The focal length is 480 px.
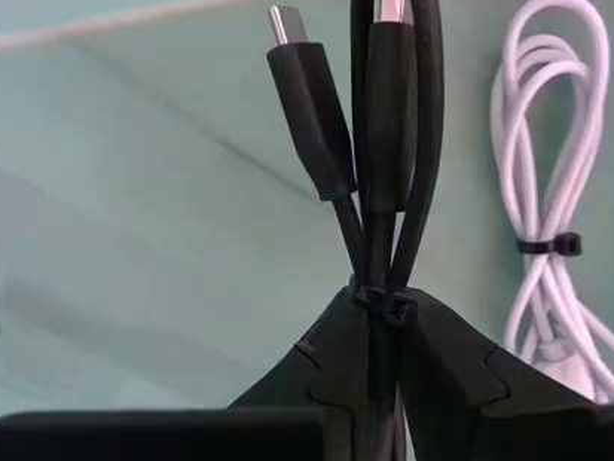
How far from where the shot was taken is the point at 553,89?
0.439 ft

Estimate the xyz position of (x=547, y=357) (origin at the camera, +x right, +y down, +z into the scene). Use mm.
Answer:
(73, 38, 141)

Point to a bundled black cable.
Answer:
(375, 130)

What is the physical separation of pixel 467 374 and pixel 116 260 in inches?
4.86

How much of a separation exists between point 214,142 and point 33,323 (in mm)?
87

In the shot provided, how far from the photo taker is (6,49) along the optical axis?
140 millimetres

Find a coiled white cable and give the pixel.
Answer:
(558, 220)

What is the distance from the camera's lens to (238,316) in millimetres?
161

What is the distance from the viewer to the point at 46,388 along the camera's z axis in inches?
6.82

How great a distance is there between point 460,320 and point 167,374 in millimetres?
118

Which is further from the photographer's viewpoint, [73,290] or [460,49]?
[73,290]

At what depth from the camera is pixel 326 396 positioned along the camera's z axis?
0.200 ft

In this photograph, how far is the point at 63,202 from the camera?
0.500ft

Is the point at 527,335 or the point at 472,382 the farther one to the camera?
the point at 527,335

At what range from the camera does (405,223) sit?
93 millimetres

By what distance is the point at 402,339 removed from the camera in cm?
9.4

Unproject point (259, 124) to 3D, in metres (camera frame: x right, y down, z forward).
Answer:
(-0.013, -0.031, 0.142)

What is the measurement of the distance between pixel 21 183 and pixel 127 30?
0.057m
